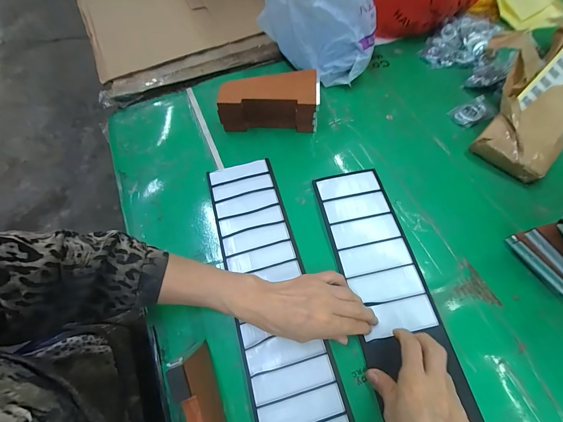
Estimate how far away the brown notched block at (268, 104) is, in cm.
44.8
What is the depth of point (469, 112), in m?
0.46
